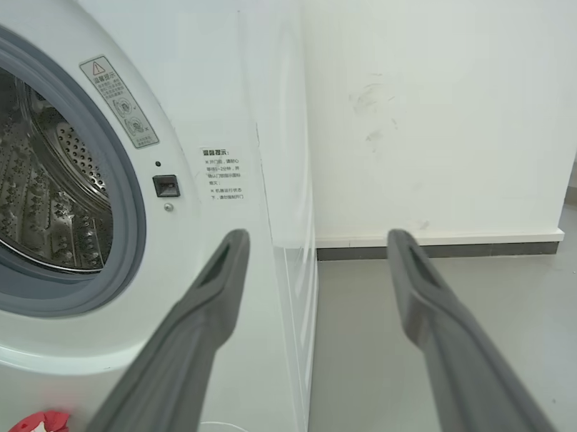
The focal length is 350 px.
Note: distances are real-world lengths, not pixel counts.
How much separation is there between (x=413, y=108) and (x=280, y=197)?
1.992 ft

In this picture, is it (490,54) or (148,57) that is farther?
(490,54)

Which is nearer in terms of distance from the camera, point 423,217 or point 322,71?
point 322,71

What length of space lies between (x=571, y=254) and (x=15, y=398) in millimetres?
1290

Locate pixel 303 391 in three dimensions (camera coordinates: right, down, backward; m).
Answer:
(0.023, 0.272, -0.544)

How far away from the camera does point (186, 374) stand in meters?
0.07

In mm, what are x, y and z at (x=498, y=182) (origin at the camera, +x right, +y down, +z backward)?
(548, -90, -886)

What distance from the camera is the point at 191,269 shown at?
0.39 meters

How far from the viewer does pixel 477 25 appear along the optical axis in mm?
753

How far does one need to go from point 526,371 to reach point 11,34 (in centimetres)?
89.4

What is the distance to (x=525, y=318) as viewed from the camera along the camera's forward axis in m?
0.77

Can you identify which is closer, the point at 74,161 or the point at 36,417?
the point at 36,417

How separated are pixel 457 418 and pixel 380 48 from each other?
34.26 inches

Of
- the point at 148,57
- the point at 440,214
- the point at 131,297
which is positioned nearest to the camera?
the point at 148,57

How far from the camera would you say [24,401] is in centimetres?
52.6

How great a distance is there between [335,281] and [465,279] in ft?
1.15

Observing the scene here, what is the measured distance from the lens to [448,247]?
978 millimetres

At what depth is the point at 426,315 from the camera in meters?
0.08

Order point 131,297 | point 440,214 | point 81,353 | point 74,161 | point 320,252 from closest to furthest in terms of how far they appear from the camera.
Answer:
point 131,297, point 81,353, point 74,161, point 440,214, point 320,252

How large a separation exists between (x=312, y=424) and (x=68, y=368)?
39.5 cm

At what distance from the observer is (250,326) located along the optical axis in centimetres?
40.0

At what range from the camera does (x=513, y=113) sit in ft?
2.68

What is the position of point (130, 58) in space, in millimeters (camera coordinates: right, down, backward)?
(-124, -124, -285)
